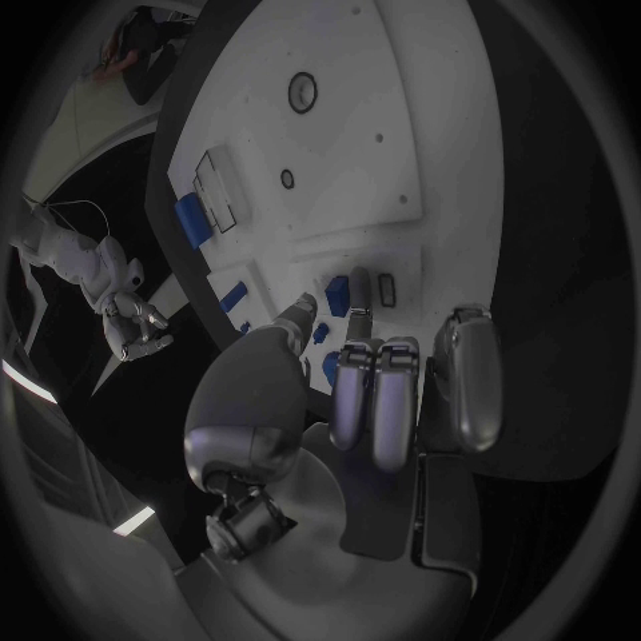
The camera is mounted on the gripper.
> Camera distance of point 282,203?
13.2 centimetres
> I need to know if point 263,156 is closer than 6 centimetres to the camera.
No
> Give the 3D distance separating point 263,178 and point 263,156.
2.0 centimetres
